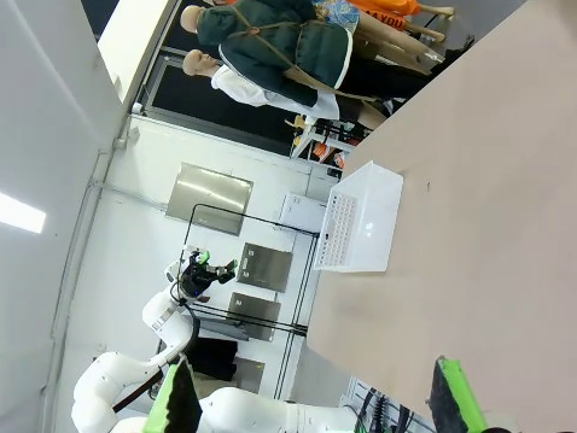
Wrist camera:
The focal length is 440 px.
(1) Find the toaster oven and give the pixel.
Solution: not in frame
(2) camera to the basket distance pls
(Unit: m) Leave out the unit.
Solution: 1.01
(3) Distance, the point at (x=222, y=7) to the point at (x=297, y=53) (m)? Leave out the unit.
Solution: 0.45
